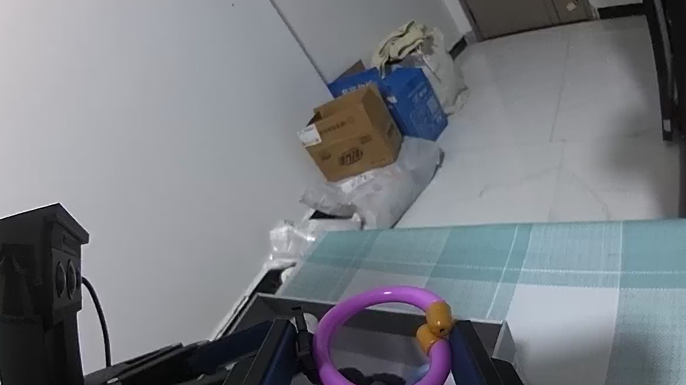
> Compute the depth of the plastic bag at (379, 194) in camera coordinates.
103.3 centimeters
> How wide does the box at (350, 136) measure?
28.4 centimeters
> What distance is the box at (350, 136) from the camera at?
105.7 centimeters
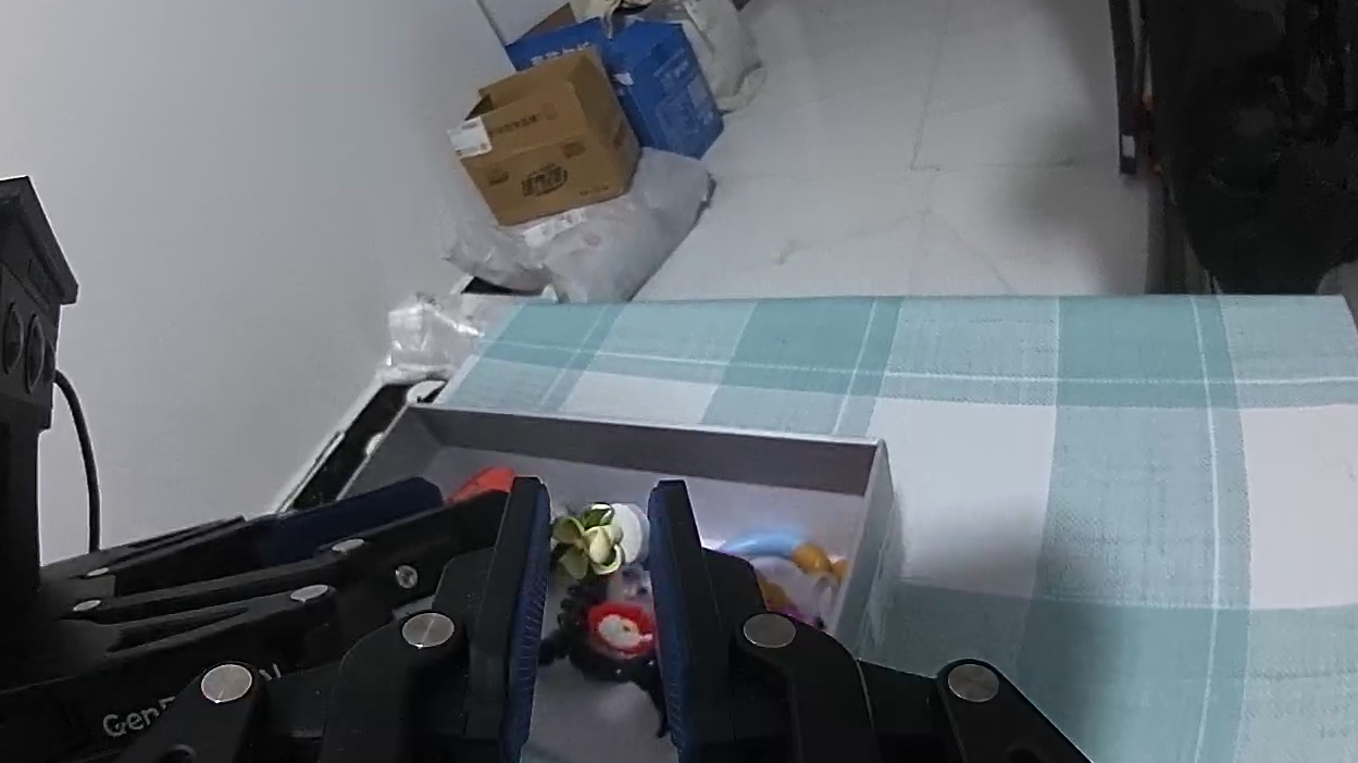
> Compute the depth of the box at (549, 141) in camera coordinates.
106.7 centimeters
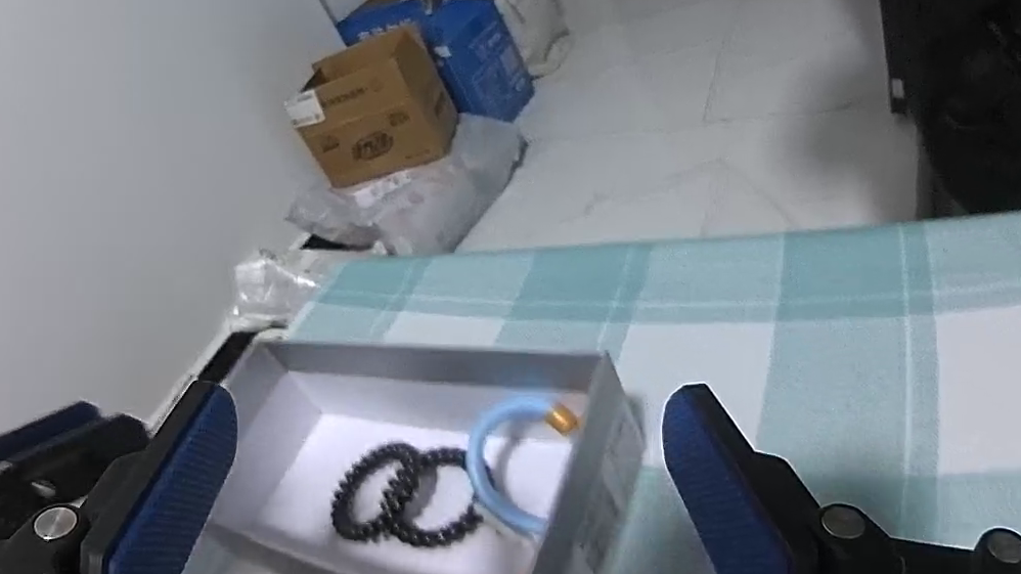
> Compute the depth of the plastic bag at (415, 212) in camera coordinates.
109.0 centimeters
